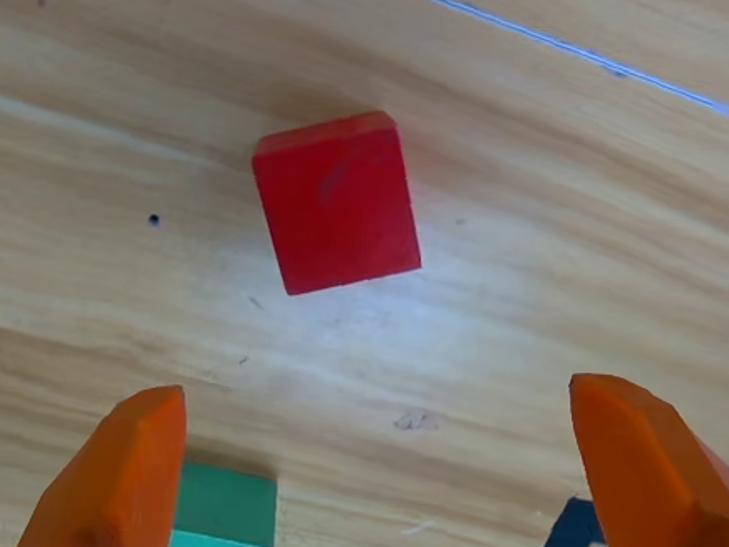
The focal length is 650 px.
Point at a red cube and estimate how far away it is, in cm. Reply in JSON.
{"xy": [335, 204], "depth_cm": 17.8}
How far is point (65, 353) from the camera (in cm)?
23.6
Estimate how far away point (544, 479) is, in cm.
27.0
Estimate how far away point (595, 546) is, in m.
0.288
